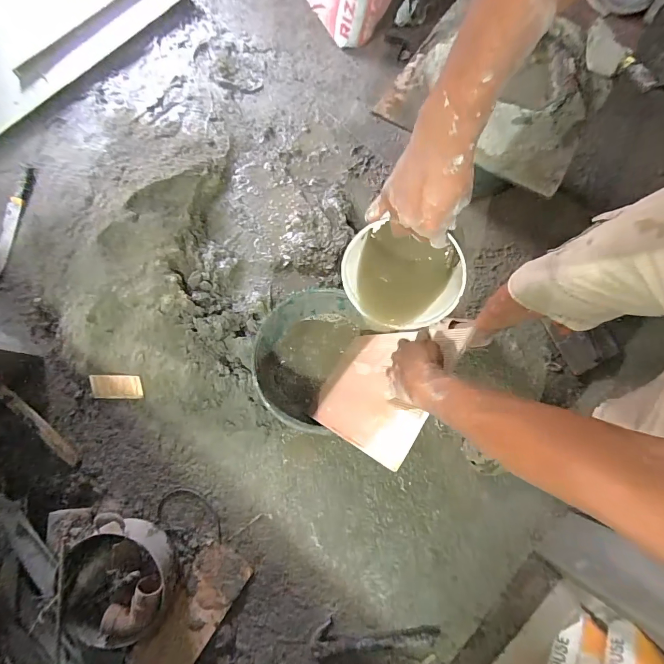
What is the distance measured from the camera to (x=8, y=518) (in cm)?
98.1

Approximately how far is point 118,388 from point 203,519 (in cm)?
46.5

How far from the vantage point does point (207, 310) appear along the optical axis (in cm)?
107.2

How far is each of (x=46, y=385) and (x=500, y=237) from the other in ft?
5.063

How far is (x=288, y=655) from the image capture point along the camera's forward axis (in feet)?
3.200

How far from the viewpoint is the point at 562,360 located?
1.119 metres

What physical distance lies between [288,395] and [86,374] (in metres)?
0.681

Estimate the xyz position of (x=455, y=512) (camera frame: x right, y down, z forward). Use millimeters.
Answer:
(366, 535, 1047)

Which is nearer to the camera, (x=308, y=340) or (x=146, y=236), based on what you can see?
(x=308, y=340)

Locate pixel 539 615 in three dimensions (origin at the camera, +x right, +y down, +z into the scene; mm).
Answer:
(604, 825, 1027)

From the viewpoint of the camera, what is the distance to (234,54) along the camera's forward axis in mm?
1412

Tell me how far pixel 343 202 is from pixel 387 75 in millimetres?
577

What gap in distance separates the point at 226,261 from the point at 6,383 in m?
0.735

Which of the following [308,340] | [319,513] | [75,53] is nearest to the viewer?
[308,340]

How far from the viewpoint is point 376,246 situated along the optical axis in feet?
1.771

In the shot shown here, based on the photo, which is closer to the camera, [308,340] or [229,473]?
[308,340]

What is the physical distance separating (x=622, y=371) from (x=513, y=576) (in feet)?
2.276

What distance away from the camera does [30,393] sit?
1.080 metres

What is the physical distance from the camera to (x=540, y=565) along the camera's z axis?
104.1 cm

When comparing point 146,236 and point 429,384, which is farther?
point 146,236

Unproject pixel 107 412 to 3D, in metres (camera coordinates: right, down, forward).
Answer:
(-0.699, 0.252, 1.107)

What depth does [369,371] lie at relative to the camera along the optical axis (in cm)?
72.3

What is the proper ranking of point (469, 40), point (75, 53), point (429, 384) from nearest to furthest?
point (469, 40) → point (429, 384) → point (75, 53)
